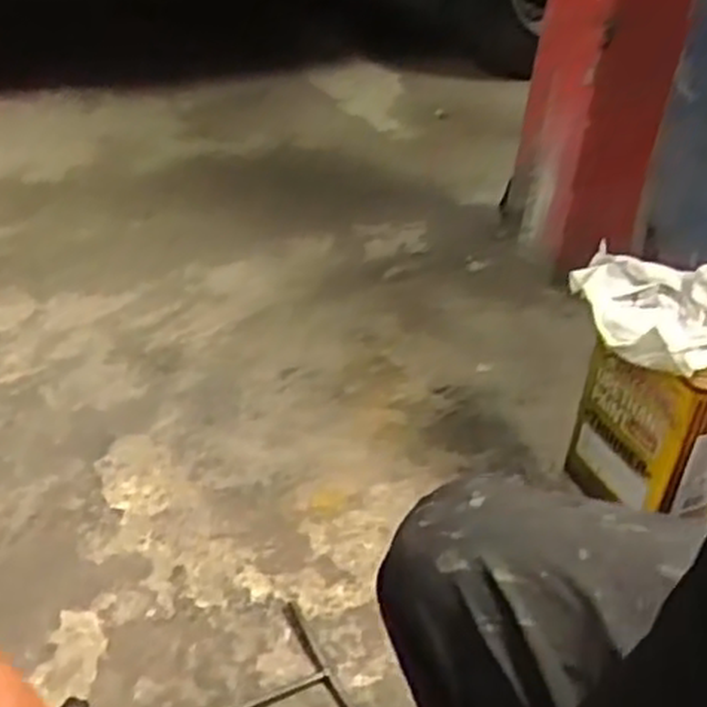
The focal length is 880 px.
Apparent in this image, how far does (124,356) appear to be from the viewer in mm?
1219

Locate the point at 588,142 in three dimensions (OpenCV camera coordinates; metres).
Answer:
(0.294, -0.264, 1.099)

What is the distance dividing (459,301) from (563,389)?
0.225m

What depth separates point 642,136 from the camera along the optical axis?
1143mm

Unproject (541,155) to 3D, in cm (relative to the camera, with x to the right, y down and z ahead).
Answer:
(27.1, -28.6, 127.3)

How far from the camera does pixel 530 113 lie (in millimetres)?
1299

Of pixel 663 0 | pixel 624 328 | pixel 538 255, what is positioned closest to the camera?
pixel 624 328

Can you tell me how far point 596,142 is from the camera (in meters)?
1.110

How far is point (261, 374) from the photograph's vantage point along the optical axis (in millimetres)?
1172

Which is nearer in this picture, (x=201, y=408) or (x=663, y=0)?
(x=663, y=0)

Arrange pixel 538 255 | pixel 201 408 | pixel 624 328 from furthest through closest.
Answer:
pixel 538 255
pixel 201 408
pixel 624 328

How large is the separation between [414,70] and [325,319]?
74.3cm

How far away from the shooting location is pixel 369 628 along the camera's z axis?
0.888m

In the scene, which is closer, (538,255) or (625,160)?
(625,160)

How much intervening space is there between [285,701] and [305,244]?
0.810 metres

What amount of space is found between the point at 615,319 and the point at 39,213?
1.096 m

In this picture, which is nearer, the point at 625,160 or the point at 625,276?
the point at 625,276

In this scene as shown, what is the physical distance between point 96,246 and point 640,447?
0.955 m

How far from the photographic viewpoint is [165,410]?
3.721ft

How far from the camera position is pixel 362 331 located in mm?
1232

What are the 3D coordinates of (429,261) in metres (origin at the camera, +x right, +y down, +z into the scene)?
(0.117, -0.142, 1.358)

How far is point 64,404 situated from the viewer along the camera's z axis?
1148 mm

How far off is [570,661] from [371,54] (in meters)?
1.484
